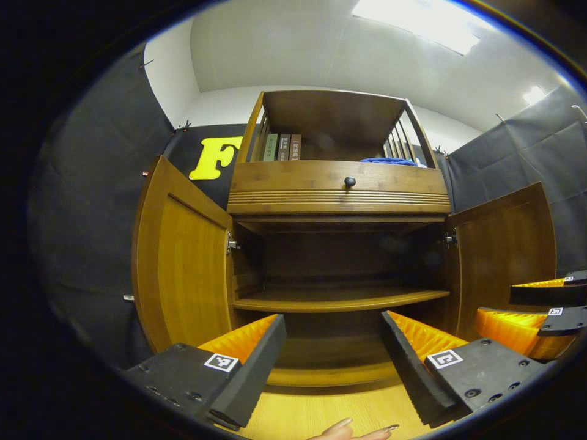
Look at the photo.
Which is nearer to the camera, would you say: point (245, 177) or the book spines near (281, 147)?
point (245, 177)
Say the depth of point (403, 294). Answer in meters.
approximately 0.422 m
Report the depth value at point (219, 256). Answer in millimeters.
approximately 374 mm
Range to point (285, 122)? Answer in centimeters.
approximately 80.2 cm
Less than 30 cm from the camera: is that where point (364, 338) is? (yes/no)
no
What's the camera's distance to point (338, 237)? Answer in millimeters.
approximately 725 mm
